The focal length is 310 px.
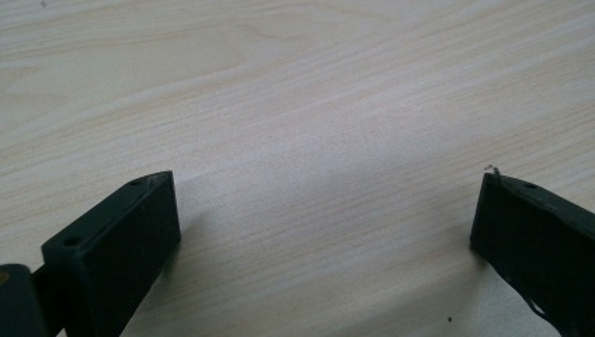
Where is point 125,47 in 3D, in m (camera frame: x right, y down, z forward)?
(-0.079, -0.056, 0.138)

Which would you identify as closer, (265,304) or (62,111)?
(265,304)

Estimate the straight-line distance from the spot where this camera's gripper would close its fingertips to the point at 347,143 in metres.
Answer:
0.02

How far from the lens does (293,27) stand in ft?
0.47

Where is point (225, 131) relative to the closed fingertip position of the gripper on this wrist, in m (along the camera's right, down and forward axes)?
(-0.038, -0.022, 0.005)

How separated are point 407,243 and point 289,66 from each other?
8.5cm

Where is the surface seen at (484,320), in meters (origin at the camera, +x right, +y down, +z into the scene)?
(0.055, 0.045, 0.089)

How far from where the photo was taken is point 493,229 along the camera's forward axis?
7.8 centimetres

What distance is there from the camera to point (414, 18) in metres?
0.14

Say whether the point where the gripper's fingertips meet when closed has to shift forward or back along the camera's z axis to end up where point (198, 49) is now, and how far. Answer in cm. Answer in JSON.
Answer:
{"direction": "forward", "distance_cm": 2.3}

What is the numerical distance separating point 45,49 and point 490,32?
0.20m

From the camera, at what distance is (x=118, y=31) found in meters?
0.14

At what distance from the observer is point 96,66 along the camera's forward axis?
133 mm

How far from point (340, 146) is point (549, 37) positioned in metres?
0.11

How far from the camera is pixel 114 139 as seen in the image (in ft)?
0.39

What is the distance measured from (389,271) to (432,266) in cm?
1.4

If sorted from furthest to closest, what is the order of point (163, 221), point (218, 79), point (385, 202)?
point (218, 79) > point (385, 202) > point (163, 221)

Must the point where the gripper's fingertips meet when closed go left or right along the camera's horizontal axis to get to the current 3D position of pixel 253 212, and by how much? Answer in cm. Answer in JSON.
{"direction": "left", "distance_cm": 2.5}

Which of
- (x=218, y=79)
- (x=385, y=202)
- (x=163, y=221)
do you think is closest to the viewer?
(x=163, y=221)

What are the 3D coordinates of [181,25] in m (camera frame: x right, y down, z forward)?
(-0.055, -0.068, 0.144)

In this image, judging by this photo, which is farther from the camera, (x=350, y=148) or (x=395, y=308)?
(x=350, y=148)

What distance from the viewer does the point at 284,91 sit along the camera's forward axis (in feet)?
0.41

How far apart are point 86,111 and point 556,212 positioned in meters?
0.15

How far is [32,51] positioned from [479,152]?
195 mm

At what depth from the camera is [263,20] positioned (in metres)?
0.14

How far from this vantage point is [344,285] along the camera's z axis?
9.4 cm

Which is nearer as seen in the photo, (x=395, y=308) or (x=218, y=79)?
(x=395, y=308)
